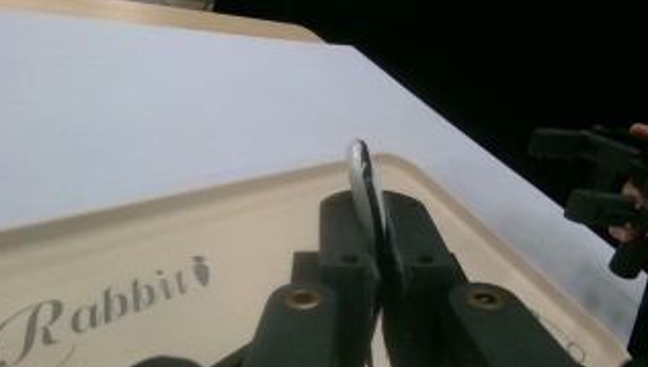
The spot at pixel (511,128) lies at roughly 1134 mm from the camera.
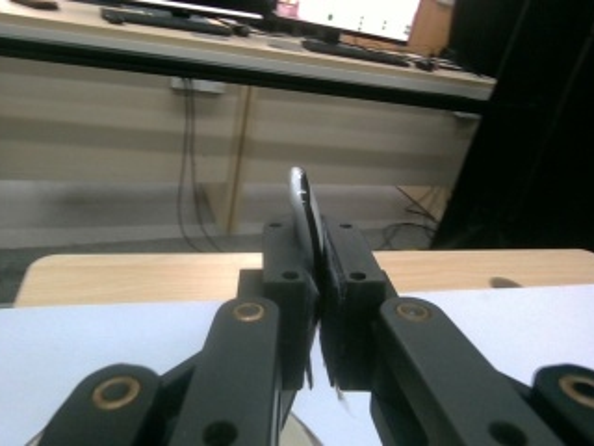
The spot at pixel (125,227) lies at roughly 1464 mm from the camera.
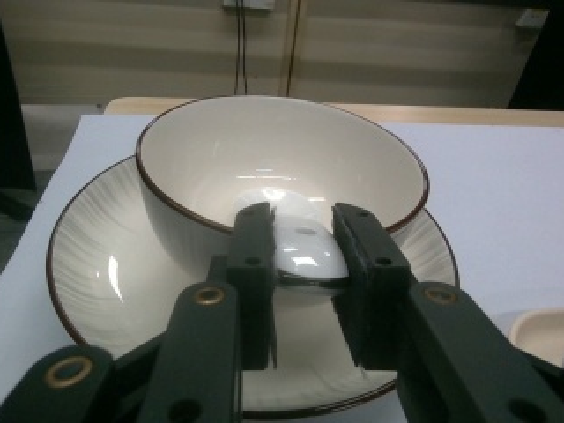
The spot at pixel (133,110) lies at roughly 393 mm from the camera.
